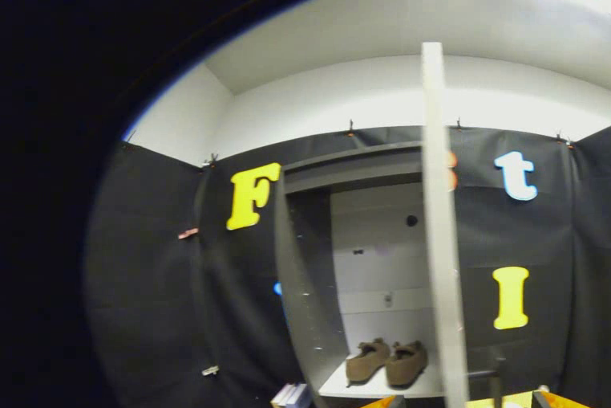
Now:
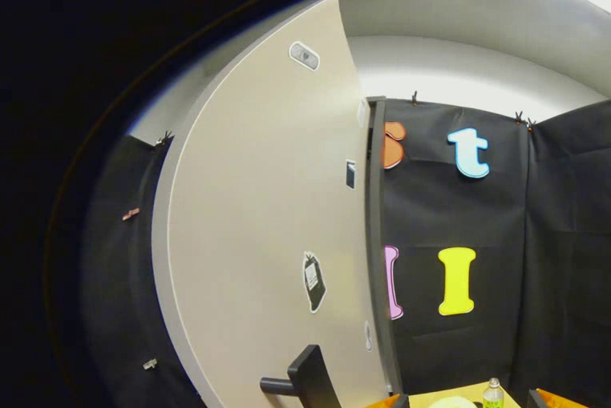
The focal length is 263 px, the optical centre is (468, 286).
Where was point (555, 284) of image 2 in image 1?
[602, 298]
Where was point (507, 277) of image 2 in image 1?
[559, 292]
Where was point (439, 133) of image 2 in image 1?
[487, 158]
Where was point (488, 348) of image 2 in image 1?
[541, 359]
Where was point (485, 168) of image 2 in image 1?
[533, 190]
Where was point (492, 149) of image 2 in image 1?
[538, 171]
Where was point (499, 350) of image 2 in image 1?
[551, 361]
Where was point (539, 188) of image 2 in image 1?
[584, 206]
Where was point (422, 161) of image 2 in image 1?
[474, 187]
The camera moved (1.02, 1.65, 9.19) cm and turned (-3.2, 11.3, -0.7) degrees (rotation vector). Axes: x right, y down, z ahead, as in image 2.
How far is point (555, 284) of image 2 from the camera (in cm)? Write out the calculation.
Match in image 1: (602, 298)
Lens distortion: too large to triangulate
Depth by eye ≈ 110.8 cm
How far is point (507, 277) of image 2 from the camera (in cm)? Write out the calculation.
Match in image 1: (559, 292)
Lens distortion: small
With the camera's turn undone = (559, 292) rotated by (3.2, -11.3, 0.7) degrees = (504, 278)
Shift in x = 504 − 507 = -3 px, too small to triangulate
Depth by eye ≈ 120.5 cm
